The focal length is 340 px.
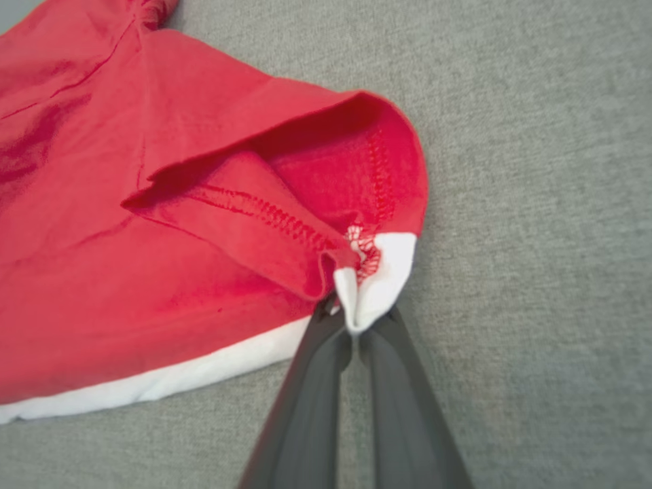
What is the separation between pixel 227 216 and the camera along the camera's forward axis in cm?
10.7

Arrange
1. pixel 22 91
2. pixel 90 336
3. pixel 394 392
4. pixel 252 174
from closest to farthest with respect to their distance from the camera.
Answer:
pixel 394 392
pixel 252 174
pixel 90 336
pixel 22 91

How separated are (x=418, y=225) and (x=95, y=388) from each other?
132 mm

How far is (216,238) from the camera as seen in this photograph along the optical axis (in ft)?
0.355

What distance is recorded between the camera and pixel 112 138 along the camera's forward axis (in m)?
0.156

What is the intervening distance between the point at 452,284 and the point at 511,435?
0.036 m

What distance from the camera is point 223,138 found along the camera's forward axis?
0.105 metres

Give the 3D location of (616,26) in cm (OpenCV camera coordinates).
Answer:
(8.0, -6.0, 8.5)

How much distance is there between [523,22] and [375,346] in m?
0.105

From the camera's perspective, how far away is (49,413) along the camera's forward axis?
0.137 metres

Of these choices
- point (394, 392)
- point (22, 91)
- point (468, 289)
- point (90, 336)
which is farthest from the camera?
point (22, 91)

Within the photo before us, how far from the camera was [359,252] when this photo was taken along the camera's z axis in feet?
0.297

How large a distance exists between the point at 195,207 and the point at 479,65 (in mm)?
102

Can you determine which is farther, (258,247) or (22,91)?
(22,91)

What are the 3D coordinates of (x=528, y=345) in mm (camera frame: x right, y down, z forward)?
(47, 24, 75)

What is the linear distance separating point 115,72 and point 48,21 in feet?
0.342

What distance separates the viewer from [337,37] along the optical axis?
12.7 centimetres

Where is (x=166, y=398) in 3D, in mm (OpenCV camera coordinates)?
(-54, 52, 116)

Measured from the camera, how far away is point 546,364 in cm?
7.3

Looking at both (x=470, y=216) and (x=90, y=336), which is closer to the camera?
(x=470, y=216)

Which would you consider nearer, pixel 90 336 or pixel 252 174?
pixel 252 174

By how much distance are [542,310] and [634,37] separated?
0.078m

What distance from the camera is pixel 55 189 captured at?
6.44 inches
